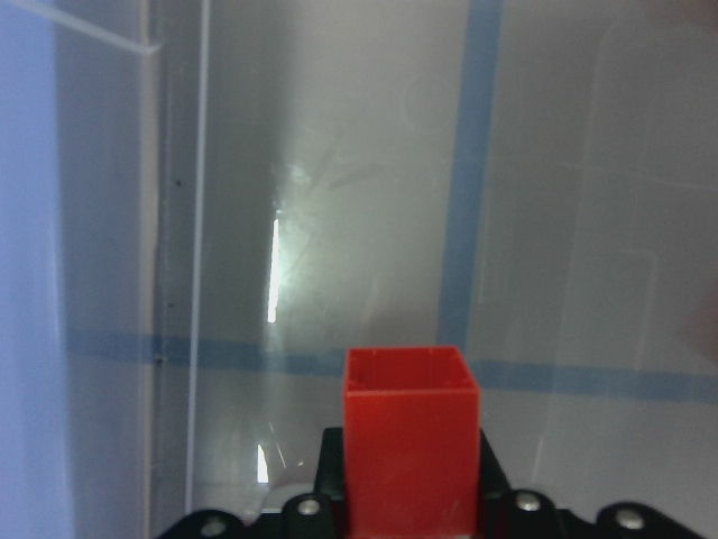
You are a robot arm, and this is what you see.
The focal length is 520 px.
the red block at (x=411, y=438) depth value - 13 cm
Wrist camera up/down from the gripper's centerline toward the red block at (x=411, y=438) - Up
